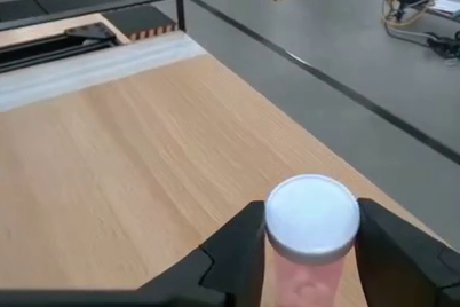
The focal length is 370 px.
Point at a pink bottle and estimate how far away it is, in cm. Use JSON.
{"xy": [311, 207], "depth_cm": 10.5}
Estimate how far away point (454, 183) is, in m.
1.657
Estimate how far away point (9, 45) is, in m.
0.554
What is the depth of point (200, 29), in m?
2.683
